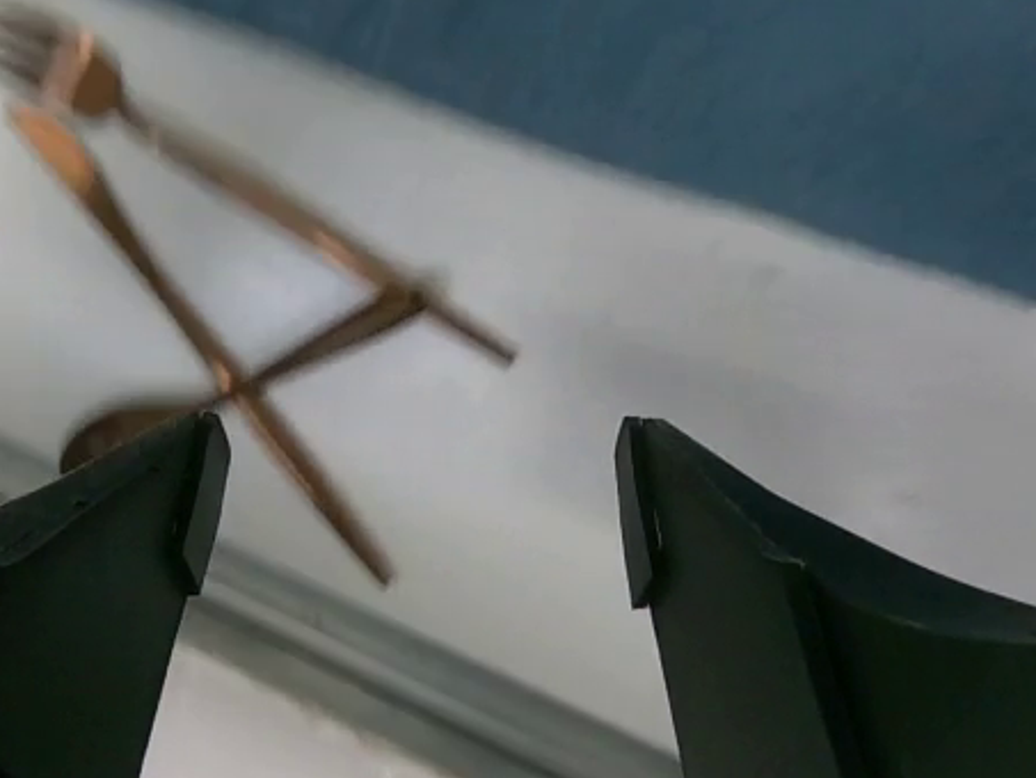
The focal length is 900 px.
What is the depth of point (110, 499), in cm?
10.8
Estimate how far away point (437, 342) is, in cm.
29.0
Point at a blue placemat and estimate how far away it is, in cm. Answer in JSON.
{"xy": [856, 8], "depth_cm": 22.1}
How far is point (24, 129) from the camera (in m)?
0.316
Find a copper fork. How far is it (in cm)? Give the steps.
Location: (53, 143)
Edges: (27, 108), (392, 575)
Size in the image = √((392 - 27)² + (575 - 108)²) = 593 px
True size ≈ 20.9 cm
Distance = focal length × true size / size in the image = 900 × 20.9 / 593 = 31.7 cm
